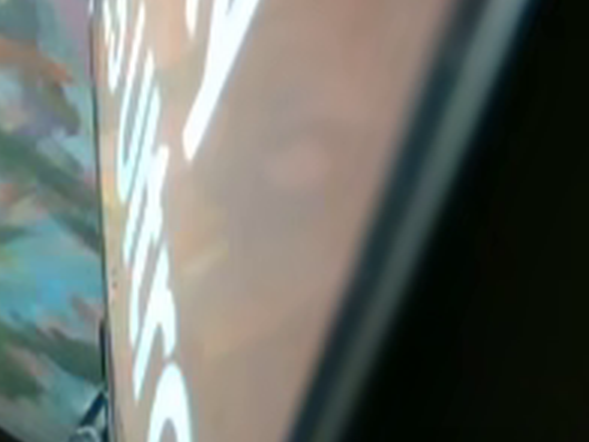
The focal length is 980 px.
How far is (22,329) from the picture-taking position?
140.8 centimetres

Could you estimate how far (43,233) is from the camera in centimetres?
120.7

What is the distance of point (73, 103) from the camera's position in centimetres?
101.7

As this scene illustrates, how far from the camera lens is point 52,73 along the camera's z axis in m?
0.984
